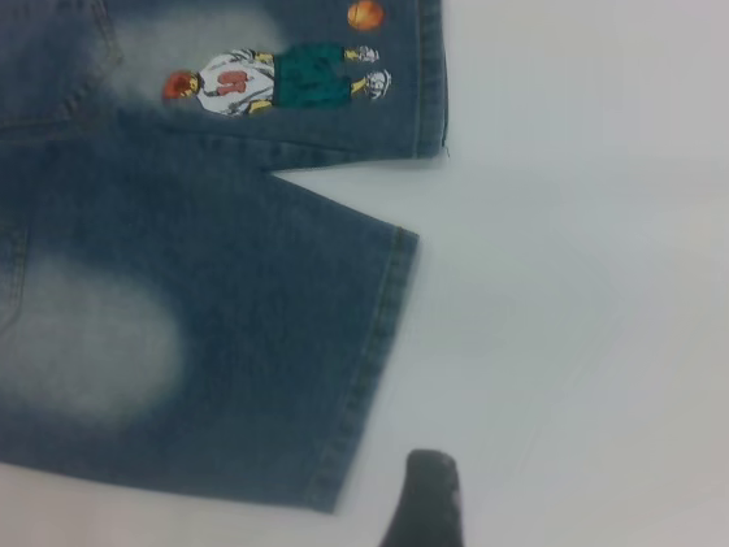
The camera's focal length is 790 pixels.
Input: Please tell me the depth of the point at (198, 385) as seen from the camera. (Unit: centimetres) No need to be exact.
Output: 49 centimeters.
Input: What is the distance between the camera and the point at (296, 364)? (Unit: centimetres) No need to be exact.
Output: 49 centimeters.
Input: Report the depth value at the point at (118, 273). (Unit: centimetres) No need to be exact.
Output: 53 centimeters.
